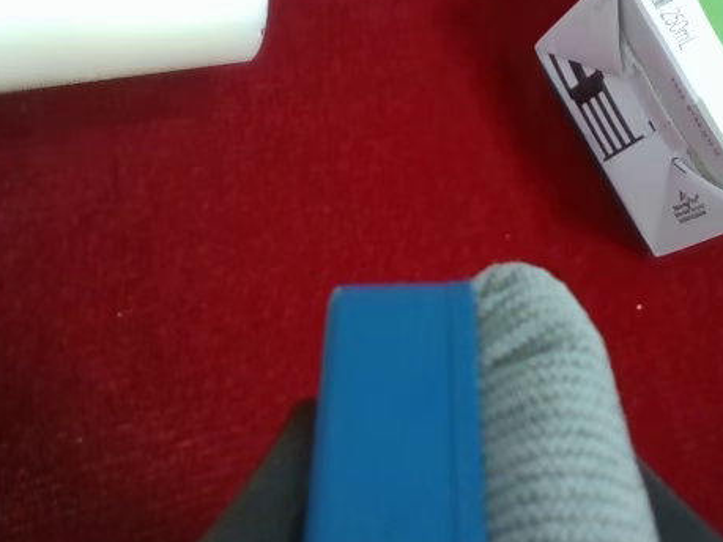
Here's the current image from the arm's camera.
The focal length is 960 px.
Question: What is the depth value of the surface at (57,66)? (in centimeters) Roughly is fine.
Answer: 18 cm

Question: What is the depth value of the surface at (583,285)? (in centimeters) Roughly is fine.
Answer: 23 cm

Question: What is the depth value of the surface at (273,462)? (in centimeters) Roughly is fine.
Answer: 10 cm

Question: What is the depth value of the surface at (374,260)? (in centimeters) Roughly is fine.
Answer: 21 cm

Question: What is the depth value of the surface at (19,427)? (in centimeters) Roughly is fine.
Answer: 18 cm

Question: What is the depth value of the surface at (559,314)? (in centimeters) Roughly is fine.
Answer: 9 cm

